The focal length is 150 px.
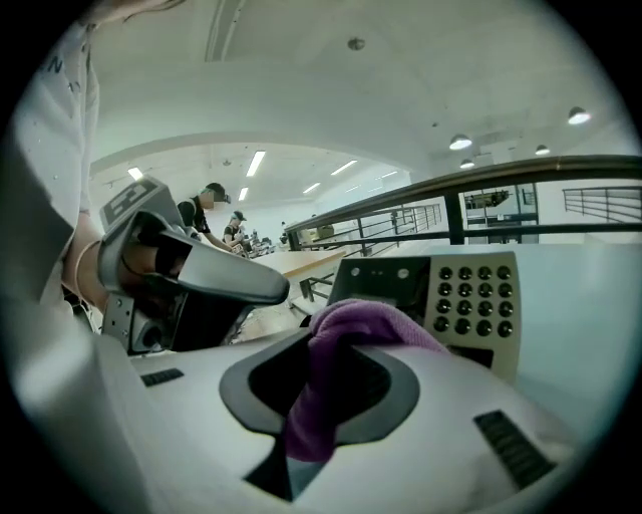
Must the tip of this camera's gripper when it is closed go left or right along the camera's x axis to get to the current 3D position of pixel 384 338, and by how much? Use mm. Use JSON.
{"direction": "right", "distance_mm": 47}

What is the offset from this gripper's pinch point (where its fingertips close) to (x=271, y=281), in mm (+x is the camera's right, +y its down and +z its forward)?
(-31, -33, 2)

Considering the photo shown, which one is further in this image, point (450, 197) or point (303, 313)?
point (303, 313)

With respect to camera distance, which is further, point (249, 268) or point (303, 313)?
point (303, 313)

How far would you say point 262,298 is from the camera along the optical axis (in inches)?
3.97

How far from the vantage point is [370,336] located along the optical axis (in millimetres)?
88

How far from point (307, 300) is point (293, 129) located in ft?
7.376

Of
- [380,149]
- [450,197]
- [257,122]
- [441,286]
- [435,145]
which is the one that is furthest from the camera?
[435,145]

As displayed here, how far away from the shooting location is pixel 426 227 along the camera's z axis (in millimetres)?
4528

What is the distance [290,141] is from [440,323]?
2.390 metres

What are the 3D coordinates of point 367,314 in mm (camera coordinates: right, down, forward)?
(29, 38, 91)

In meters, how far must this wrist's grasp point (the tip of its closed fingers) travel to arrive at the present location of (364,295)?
0.049

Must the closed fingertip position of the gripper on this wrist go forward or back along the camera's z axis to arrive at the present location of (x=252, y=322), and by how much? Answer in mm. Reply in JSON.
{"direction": "forward", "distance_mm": 1639}

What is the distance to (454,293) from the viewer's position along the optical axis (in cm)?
7.6

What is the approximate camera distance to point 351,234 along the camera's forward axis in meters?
2.596

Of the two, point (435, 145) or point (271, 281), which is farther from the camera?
point (435, 145)

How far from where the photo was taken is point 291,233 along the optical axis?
5.396ft

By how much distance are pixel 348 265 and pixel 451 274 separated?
0.089 m

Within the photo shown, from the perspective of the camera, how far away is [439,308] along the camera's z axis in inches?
3.08

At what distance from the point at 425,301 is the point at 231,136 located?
2.196 metres

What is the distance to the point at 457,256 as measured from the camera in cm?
8.4

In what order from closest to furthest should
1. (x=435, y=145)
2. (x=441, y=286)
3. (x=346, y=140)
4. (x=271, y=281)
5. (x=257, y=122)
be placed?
(x=441, y=286) < (x=271, y=281) < (x=257, y=122) < (x=346, y=140) < (x=435, y=145)

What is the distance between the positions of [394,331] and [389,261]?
0.057 m

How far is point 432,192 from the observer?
0.513 meters

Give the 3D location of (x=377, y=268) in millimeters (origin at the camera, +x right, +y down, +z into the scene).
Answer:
(47, 12, 125)

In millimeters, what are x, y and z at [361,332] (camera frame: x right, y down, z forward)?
(25, 50, 90)

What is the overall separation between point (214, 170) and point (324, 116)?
3.811m
